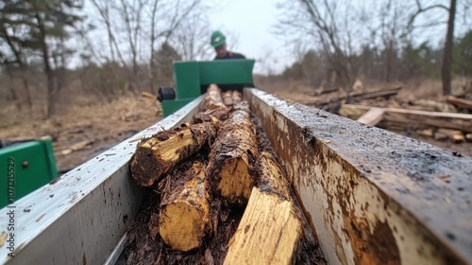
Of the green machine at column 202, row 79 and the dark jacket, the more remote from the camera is the dark jacket.
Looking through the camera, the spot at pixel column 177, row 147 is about 4.4 ft away.
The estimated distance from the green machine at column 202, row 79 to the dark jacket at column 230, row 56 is 3.7 ft.
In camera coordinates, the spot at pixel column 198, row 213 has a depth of 3.8 ft.
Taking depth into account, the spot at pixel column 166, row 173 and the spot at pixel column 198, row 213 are 0.9 ft apart.
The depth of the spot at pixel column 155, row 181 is 4.3 ft.
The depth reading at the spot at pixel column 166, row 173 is 4.4 ft.
